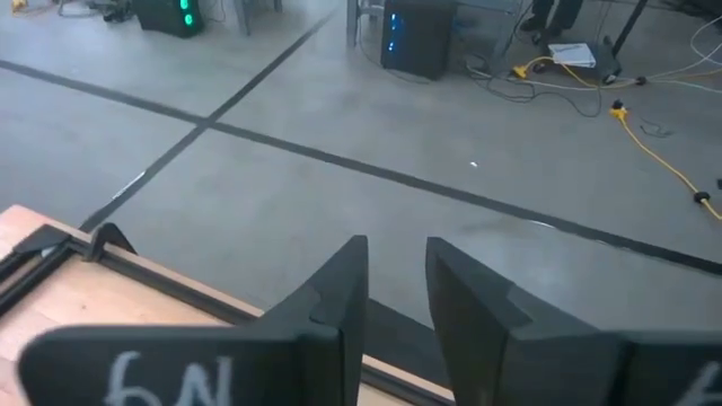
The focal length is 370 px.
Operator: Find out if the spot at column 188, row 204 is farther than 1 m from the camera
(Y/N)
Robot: Y.
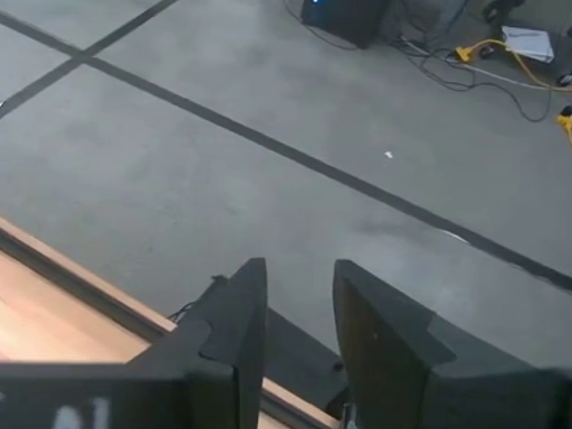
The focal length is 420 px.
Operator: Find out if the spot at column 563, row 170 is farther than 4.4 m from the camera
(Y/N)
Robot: N.
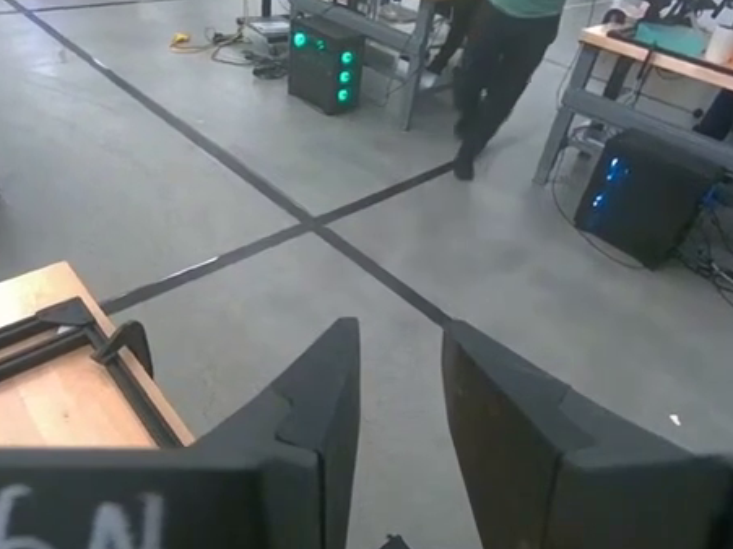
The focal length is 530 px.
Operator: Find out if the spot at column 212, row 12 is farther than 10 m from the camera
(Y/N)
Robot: N.
